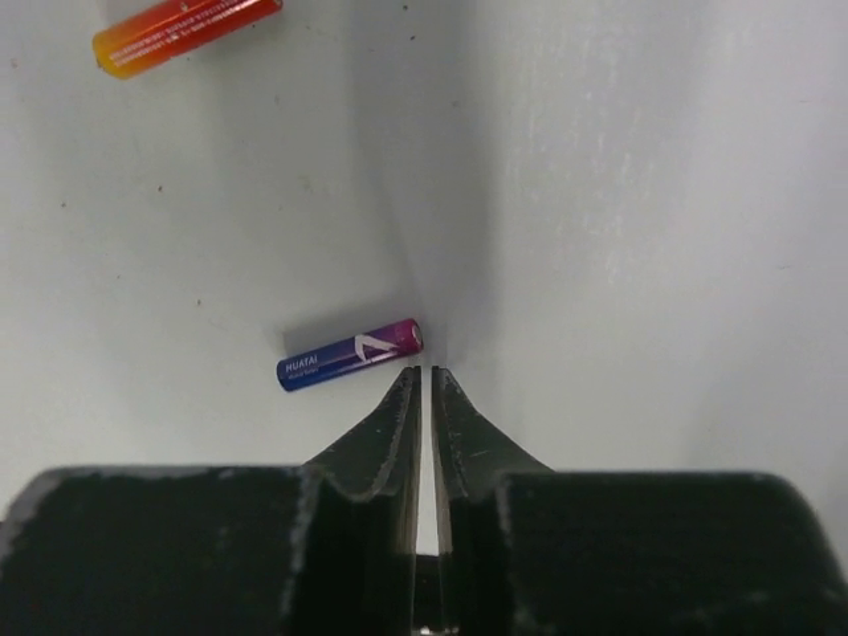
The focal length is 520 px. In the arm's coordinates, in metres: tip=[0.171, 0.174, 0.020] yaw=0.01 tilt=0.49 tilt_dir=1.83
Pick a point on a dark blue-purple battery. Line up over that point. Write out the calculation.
Dark blue-purple battery: pixel (395, 341)
Where the gripper would land: (429, 367)
Offset right in the picture ≈ -0.008 m
Offset up in the picture ≈ 0.012 m
Picture right, in the arm's axes = (cos(yaw), sin(yaw)) = (cos(0.01), sin(0.01)) = (1.000, 0.010)
Picture up, in the arm's axes = (-sin(yaw), cos(yaw)) = (-0.010, 1.000)
Move = offset right × picture right + offset up × picture up = -0.008 × (1.000, 0.010) + 0.012 × (-0.010, 1.000) = (-0.008, 0.012) m
New position = tip + move = (0.171, 0.174) + (-0.008, 0.012) = (0.163, 0.186) m
Length of the move = √((-0.008)² + 0.012²) = 0.014 m
Already lined up (within 0.02 m)? 0.014 < 0.02, so yes
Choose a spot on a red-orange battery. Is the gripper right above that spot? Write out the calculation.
Red-orange battery: pixel (172, 27)
Where the gripper would land: (429, 367)
Offset right in the picture ≈ -0.054 m
Offset up in the picture ≈ 0.091 m
Picture right, in the arm's axes = (cos(yaw), sin(yaw)) = (cos(0.01), sin(0.01)) = (1.000, 0.010)
Picture up, in the arm's axes = (-sin(yaw), cos(yaw)) = (-0.010, 1.000)
Move = offset right × picture right + offset up × picture up = -0.054 × (1.000, 0.010) + 0.091 × (-0.010, 1.000) = (-0.055, 0.090) m
New position = tip + move = (0.171, 0.174) + (-0.055, 0.090) = (0.116, 0.264) m
Length of the move = √((-0.055)² + 0.090²) = 0.105 m
Lined up (within 0.02 m)? 0.105 ≥ 0.02, so no
